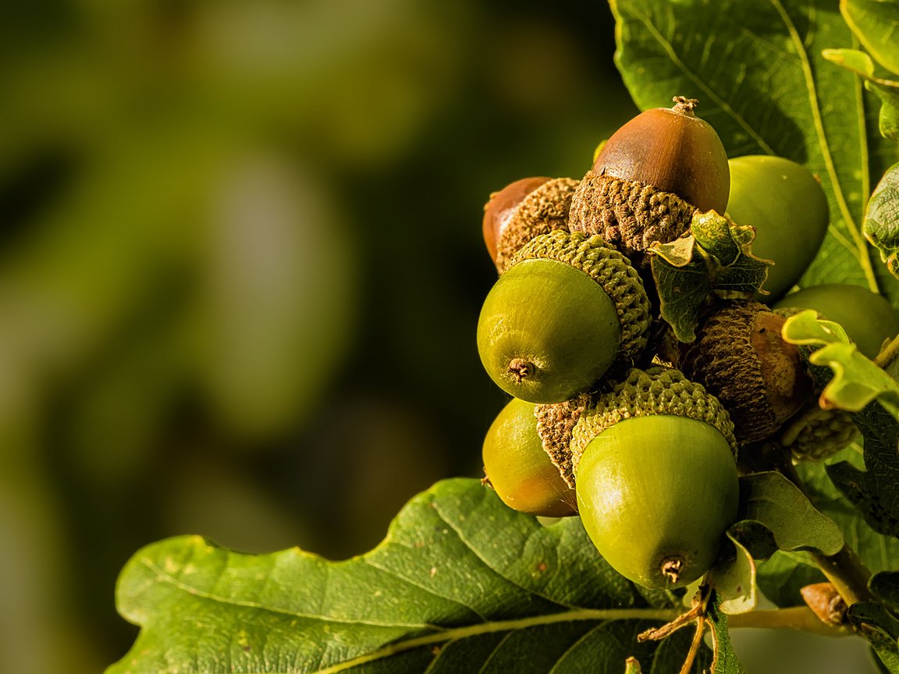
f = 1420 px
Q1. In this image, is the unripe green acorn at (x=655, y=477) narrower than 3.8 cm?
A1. Yes

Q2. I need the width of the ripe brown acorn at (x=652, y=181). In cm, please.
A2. 1.4 cm

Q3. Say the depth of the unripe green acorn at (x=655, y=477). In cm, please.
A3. 15.0 cm

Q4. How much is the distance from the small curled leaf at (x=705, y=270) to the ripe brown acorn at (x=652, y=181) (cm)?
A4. 1.3 cm

